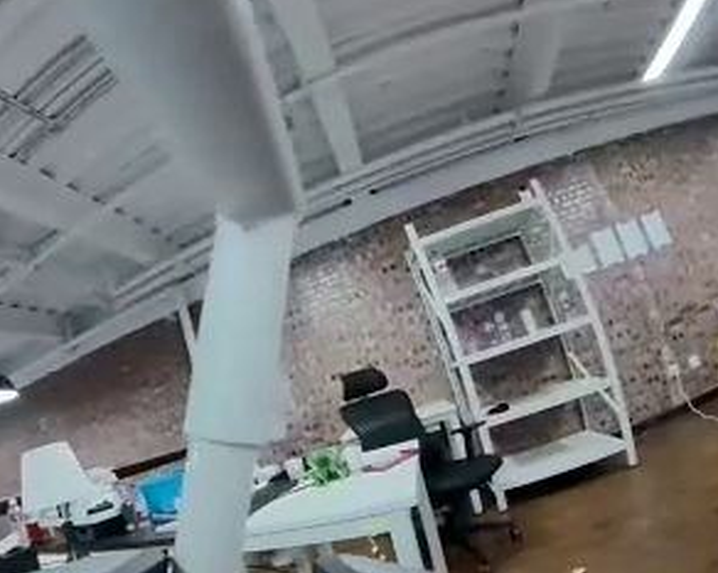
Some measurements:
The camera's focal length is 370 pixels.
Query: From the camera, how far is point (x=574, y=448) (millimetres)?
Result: 2499 millimetres.
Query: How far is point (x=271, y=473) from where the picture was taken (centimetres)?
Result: 144.5 centimetres.
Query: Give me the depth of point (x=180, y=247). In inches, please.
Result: 141.9 inches.
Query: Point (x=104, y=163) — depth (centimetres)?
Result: 221.5 centimetres.
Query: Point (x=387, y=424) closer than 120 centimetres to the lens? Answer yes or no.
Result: No.
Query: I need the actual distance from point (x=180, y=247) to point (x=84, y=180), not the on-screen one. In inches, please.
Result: 56.3 inches.
